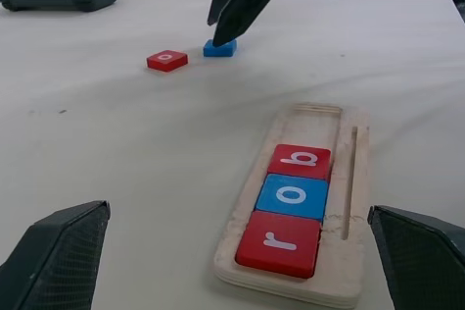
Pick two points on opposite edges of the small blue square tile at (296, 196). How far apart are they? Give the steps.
Physical size ≈ 2.9 cm
Edges: (262, 190), (325, 201)
Apparent size = √((325 - 262)² + (201 - 190)²) = 64 px
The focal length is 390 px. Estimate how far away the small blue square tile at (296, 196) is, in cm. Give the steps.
Distance = focal length × physical size / apparent size = 390 × 2.9 / 64 = 17.7 cm
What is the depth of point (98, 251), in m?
0.093
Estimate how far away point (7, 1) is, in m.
0.610
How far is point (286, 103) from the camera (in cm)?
27.6
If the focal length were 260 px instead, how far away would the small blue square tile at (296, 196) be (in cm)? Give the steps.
Distance = focal length × physical size / apparent size = 260 × 2.9 / 64 = 11.8 cm
